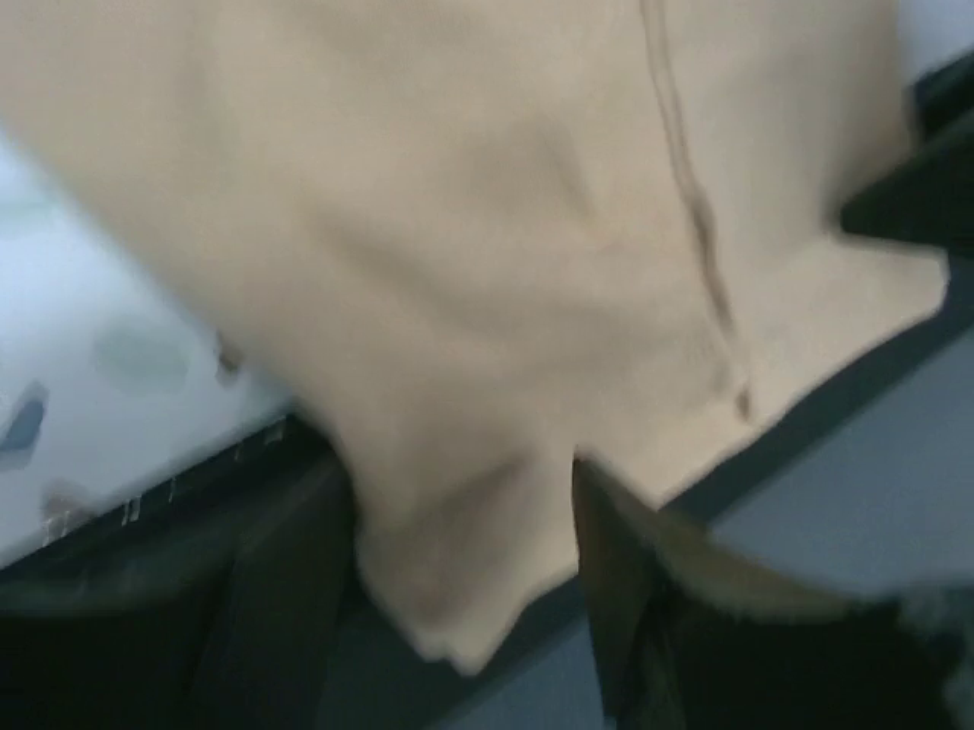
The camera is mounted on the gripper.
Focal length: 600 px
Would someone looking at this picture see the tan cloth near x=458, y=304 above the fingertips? Yes.
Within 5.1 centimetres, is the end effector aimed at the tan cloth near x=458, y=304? Yes.
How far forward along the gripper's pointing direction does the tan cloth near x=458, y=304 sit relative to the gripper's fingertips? The gripper's remaining advance to be level with the tan cloth near x=458, y=304 is 3.6 centimetres.
